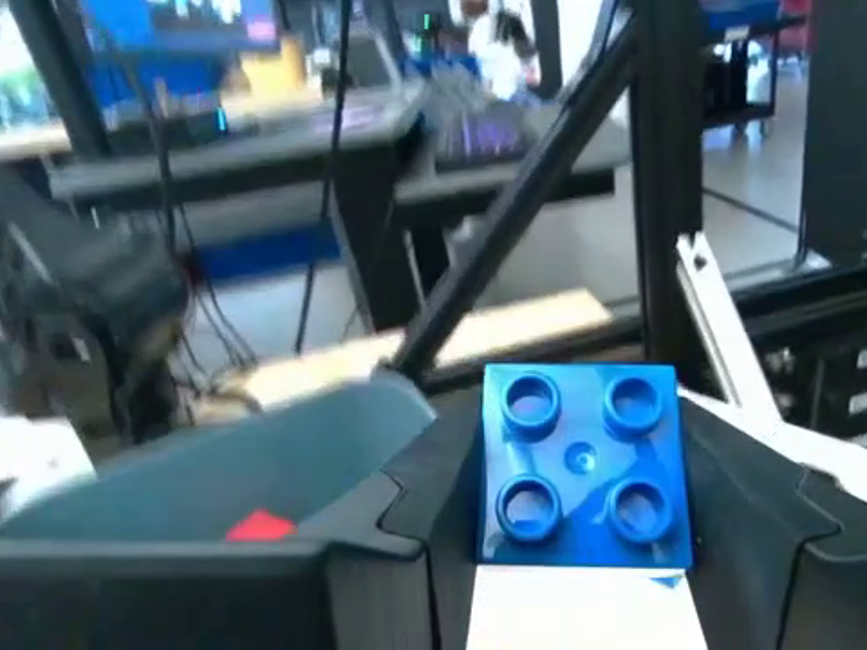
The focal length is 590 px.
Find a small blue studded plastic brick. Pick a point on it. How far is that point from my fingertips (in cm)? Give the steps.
Where the fingertips would meet: at (574, 433), depth: about 11.0 cm
Small blue studded plastic brick: at (584, 490), depth: about 8.5 cm
Ahead = object depth - fingertip depth = 8.5 - 11.0 = -2.5 cm
Right of the fingertips: about -0.1 cm
Down from the fingertips: about 0.4 cm
Distance = sqrt(ahead^2 + right^2 + down^2) = sqrt((-2.5)^2 + (-0.1)^2 + 0.4^2) = 2.5 cm
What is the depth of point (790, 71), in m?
4.223
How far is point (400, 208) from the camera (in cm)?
75.4
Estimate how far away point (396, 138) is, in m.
0.752
